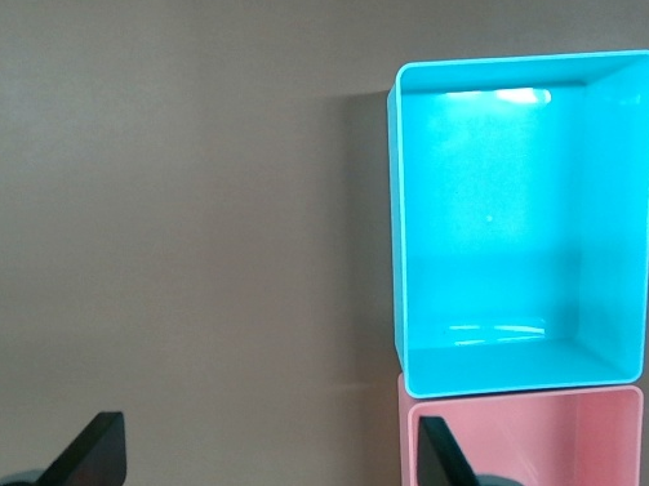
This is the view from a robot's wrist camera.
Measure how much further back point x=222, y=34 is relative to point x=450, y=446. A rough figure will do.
389 millimetres

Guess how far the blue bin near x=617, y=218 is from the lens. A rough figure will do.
518 millimetres

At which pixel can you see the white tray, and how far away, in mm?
not in this picture

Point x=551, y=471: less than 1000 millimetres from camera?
yes

